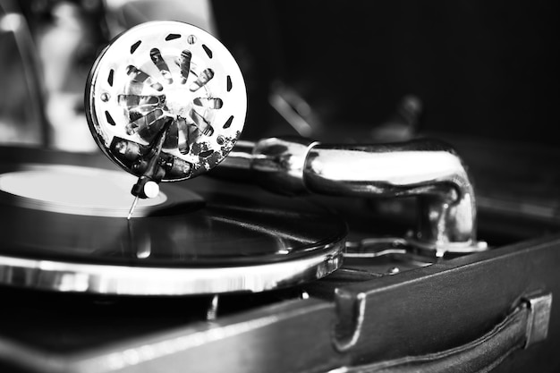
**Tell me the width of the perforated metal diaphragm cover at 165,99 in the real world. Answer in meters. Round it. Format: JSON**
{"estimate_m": 0.06}

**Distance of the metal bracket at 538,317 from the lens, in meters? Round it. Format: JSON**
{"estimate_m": 0.47}

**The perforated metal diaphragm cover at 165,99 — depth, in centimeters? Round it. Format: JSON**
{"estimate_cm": 42}

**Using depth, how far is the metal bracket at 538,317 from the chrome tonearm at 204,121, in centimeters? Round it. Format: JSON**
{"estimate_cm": 16}

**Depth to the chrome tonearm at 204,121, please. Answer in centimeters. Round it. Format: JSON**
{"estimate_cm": 43}

